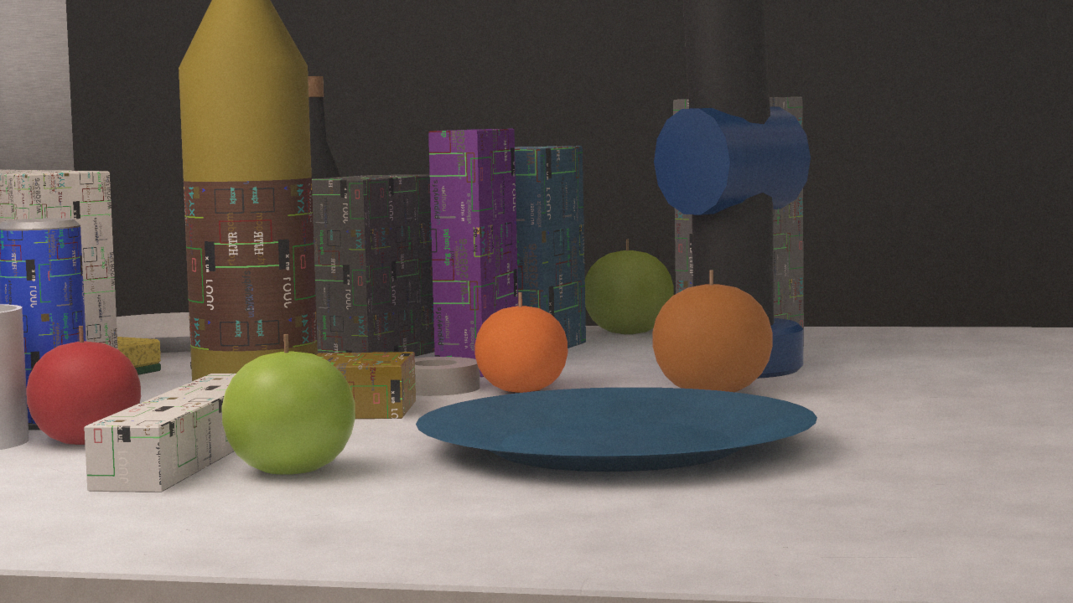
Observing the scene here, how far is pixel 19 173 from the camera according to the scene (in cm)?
123.4

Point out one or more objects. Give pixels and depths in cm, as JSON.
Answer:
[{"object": "box", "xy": [158, 439], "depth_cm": 93.5}]

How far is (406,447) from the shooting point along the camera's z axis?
1.052 metres

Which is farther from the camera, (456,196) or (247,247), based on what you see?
(456,196)

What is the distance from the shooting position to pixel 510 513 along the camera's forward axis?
0.871m

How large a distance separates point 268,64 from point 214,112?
49mm

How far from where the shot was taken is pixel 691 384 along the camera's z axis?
1.202 meters

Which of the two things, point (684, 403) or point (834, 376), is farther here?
point (834, 376)

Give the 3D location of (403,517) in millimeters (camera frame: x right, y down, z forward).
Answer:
(-65, 106, 869)

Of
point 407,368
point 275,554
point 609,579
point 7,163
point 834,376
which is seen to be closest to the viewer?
point 609,579

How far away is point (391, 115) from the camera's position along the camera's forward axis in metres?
1.805

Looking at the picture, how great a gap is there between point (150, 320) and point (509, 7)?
0.471 meters

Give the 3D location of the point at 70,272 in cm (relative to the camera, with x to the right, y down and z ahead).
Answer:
(-29.9, -1.9, 113.9)

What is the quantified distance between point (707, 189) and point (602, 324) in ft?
0.966

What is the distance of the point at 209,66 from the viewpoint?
1.184 meters

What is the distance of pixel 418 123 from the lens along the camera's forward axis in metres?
1.800

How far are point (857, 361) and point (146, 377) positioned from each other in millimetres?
550

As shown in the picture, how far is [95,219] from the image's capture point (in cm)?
124.7
